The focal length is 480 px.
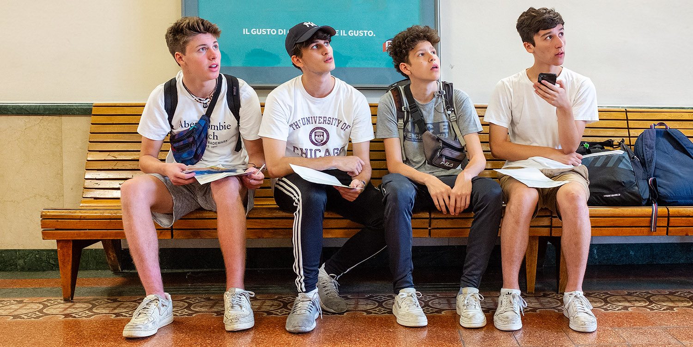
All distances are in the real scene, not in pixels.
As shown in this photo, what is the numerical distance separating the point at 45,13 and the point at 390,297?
2949mm

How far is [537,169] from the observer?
2.41 meters

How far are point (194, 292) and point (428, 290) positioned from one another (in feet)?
4.40

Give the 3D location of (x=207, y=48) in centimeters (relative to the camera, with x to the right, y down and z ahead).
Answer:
(-71, -64, 244)

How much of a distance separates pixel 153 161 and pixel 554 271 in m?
2.54

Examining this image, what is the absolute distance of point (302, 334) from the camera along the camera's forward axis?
2.09 meters

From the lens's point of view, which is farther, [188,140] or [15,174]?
[15,174]

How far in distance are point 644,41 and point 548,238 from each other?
1.67 metres

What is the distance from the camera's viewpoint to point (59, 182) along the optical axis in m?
3.29

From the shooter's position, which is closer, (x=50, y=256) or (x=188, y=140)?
(x=188, y=140)

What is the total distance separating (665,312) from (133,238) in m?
2.54

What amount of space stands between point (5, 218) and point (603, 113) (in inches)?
164

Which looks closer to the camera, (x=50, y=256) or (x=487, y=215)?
(x=487, y=215)

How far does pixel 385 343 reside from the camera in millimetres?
1957

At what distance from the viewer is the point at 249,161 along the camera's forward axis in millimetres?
2561

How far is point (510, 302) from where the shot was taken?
2139mm

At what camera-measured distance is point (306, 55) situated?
2465 mm

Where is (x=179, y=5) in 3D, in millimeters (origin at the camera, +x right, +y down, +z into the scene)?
(-1137, -1147, 3256)

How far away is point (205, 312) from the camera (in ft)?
7.86

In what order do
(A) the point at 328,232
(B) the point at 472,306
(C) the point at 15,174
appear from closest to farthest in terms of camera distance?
1. (B) the point at 472,306
2. (A) the point at 328,232
3. (C) the point at 15,174

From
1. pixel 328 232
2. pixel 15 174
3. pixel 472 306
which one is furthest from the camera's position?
pixel 15 174

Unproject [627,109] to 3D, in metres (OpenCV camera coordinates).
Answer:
(1.93, -0.44, 3.27)

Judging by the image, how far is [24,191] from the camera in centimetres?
328
